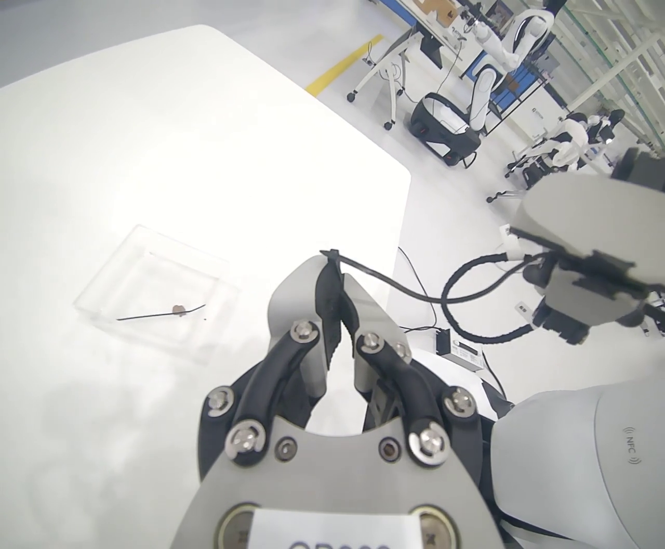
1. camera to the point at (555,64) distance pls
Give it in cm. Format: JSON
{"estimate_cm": 384.7}
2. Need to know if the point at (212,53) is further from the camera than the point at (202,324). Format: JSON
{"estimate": true}
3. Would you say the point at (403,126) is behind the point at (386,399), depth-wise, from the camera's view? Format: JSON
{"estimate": true}
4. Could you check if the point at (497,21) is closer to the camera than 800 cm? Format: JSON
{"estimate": true}
